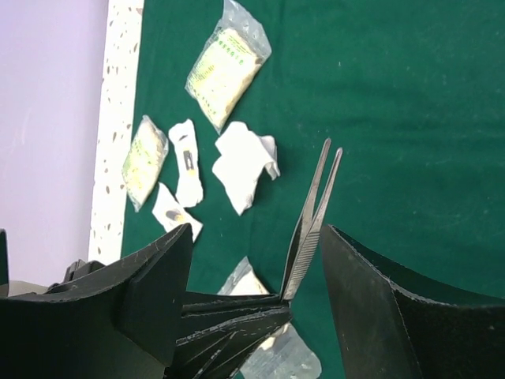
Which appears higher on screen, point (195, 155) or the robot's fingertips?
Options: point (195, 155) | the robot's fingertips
point (195, 155)
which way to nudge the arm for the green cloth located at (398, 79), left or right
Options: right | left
right
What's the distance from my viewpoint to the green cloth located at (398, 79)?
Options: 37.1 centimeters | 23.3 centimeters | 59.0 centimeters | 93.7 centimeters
23.3 centimeters
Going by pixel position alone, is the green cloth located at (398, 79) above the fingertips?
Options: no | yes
yes
